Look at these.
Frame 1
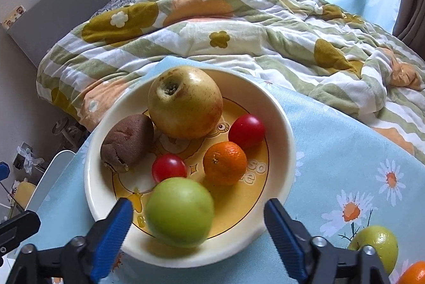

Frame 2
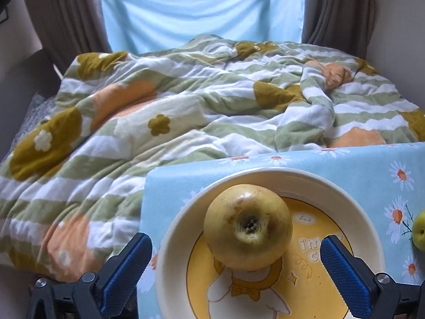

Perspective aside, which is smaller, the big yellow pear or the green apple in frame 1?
green apple

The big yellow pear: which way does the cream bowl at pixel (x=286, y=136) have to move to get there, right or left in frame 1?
left

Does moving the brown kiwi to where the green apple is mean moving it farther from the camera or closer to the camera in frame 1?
closer

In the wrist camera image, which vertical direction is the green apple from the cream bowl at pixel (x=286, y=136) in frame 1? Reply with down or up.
down

